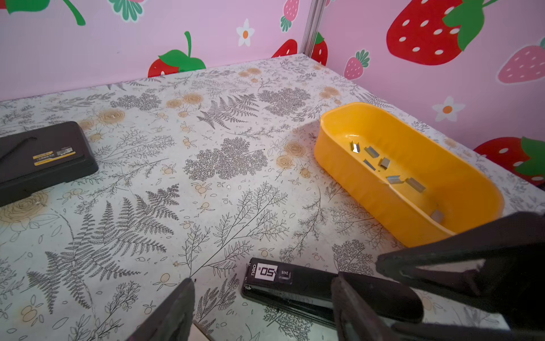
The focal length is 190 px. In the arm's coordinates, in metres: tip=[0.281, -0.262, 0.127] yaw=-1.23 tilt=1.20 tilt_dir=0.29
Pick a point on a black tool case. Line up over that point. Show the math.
Black tool case: at (46, 157)
Spot straight below the gripper: (247, 325)
Error right in the image: about -0.256 m
Error up in the image: about 0.154 m
Image right, in the arm's axes = (cos(yaw), sin(yaw)) = (cos(-1.23), sin(-1.23)) = (0.334, -0.942)
Image up, in the arm's axes = (-sin(yaw), cos(yaw)) = (0.942, 0.334)
Move = error right * image right + error up * image up = -0.256 * (0.334, -0.942) + 0.154 * (0.942, 0.334) = (0.060, 0.293) m
New position = tip + move = (0.281, -0.262) + (0.060, 0.293) = (0.341, 0.031) m
Distance to move = sqrt(0.060^2 + 0.293^2) = 0.299 m
Lined up already (within 0.02 m)? 0.299 >= 0.02, so no
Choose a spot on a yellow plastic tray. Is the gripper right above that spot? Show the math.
Yellow plastic tray: at (460, 192)
Spot straight below the gripper: (247, 325)
Error right in the image: about 0.320 m
Error up in the image: about 0.153 m
Image right, in the arm's axes = (cos(yaw), sin(yaw)) = (cos(-1.23), sin(-1.23)) = (0.334, -0.942)
Image up, in the arm's axes = (-sin(yaw), cos(yaw)) = (0.942, 0.334)
Move = error right * image right + error up * image up = 0.320 * (0.334, -0.942) + 0.153 * (0.942, 0.334) = (0.251, -0.250) m
New position = tip + move = (0.281, -0.262) + (0.251, -0.250) = (0.532, -0.512) m
Distance to move = sqrt(0.251^2 + (-0.250)^2) = 0.354 m
Lined up (within 0.02 m)? 0.354 >= 0.02, so no
